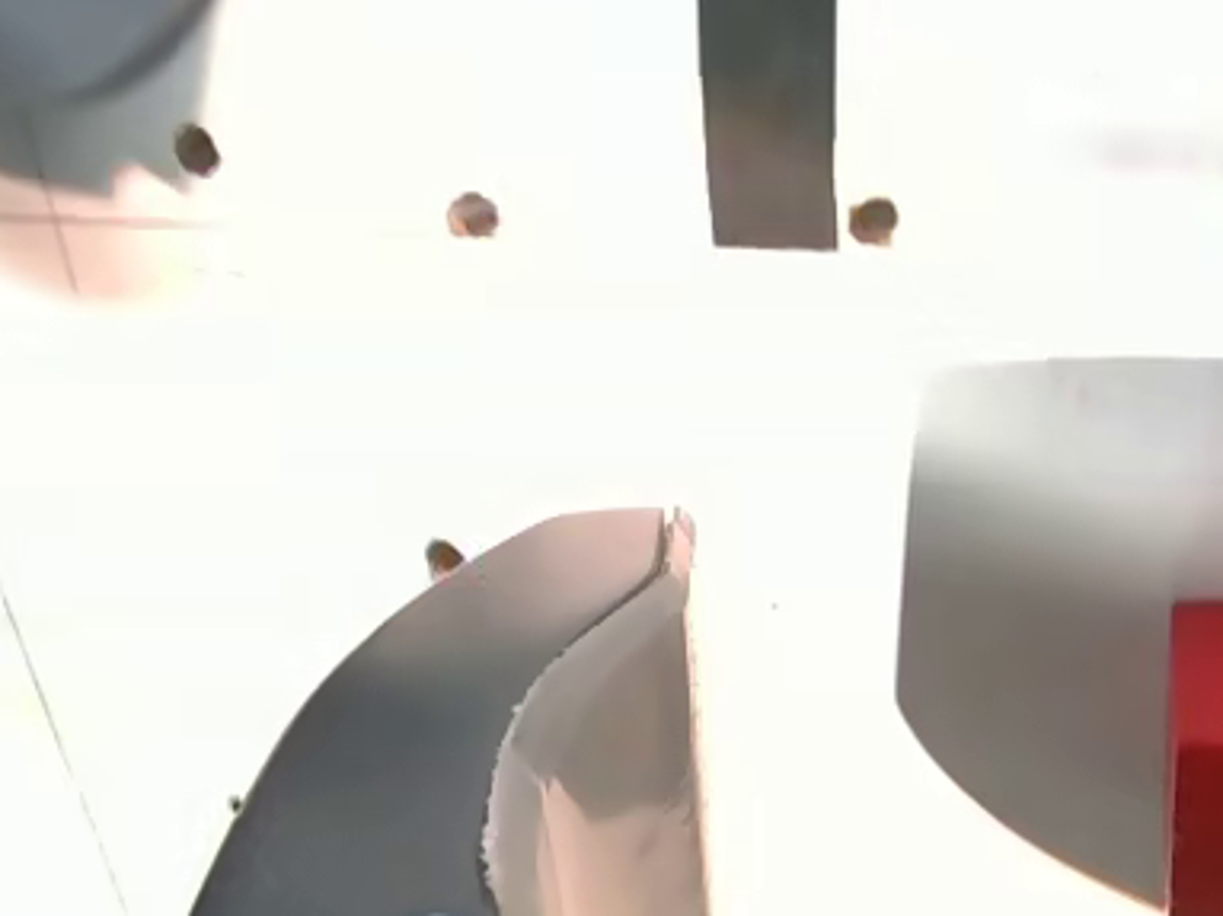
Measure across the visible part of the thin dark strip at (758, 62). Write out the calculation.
Actual size ≈ 1.9 cm
Edges: (700, 62), (835, 62)
Size in the image = 835 − 700 = 135 px
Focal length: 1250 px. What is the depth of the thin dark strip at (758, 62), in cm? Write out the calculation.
Distance = focal length × actual size ÷ size in the image = 1250 × 1.9 ÷ 135 = 17.6 cm
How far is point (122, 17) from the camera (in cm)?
18.8
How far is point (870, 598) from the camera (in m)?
0.215
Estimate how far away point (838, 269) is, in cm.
18.8
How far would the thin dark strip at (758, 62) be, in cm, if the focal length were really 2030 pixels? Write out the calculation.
Distance = focal length × actual size ÷ size in the image = 2030 × 1.9 ÷ 135 = 28.6 cm
